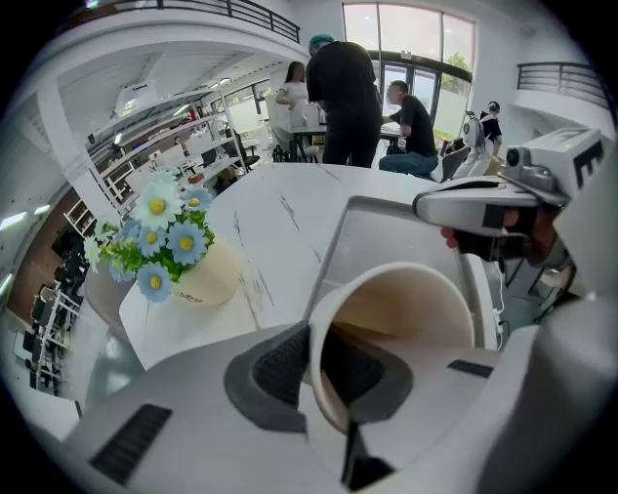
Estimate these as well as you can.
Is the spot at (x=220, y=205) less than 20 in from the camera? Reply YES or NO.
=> YES
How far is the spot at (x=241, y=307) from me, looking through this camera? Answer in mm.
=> 188 mm
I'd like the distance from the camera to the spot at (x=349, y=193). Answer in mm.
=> 348 mm
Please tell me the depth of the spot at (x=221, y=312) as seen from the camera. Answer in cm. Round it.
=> 18 cm
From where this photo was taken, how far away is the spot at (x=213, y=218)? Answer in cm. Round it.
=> 34 cm
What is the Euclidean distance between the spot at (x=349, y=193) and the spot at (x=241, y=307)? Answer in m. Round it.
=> 0.33 m
